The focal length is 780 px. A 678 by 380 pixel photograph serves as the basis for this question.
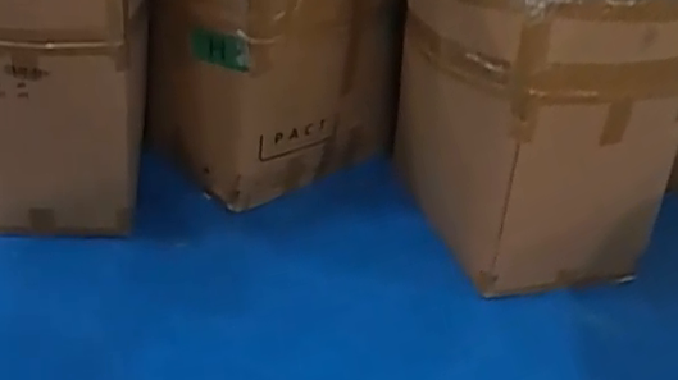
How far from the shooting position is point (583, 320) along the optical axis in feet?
5.624

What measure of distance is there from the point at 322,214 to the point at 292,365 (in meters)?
0.383

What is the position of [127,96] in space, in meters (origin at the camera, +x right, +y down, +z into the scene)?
(-0.441, -0.195, 1.595)

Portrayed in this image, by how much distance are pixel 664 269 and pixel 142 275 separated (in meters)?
1.281

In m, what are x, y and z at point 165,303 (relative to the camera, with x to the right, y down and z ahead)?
(-0.386, 0.254, 1.725)

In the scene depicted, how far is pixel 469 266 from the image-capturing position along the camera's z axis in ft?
5.718

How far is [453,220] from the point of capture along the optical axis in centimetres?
177.1

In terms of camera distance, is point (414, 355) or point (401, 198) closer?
point (414, 355)

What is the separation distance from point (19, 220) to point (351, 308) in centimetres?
76.4

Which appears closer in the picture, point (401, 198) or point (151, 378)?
point (151, 378)

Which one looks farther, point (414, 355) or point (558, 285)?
point (558, 285)

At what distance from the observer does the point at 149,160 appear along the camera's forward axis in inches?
73.39

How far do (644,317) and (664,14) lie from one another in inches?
26.67

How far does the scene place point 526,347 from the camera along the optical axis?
1.633 meters

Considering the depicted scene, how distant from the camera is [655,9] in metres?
1.484

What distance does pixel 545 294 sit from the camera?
175.7 centimetres

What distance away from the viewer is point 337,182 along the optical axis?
200.2cm

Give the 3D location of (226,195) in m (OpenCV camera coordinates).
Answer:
(-0.277, 0.013, 1.902)

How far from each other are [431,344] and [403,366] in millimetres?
77

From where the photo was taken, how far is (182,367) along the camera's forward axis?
162.1cm

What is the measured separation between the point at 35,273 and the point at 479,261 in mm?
983
